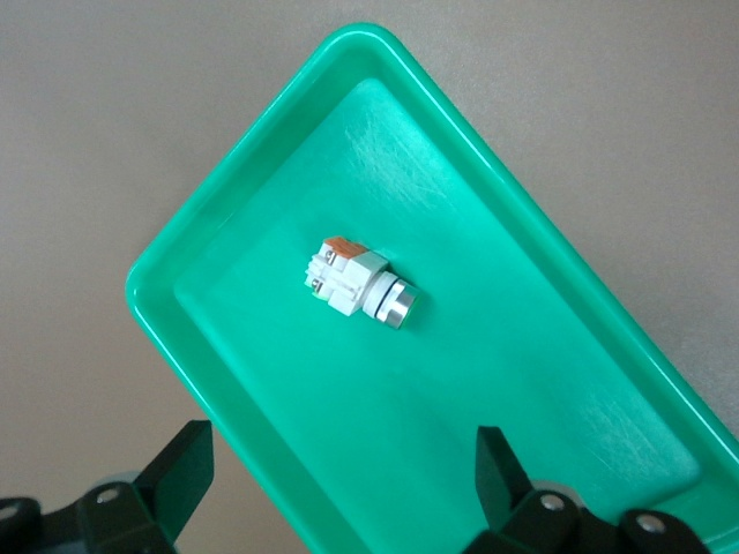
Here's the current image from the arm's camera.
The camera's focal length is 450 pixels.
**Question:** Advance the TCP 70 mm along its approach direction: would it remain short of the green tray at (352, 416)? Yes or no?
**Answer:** yes

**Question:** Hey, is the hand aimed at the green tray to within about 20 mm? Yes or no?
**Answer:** no

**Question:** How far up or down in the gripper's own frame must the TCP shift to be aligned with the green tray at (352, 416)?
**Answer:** down 40 mm

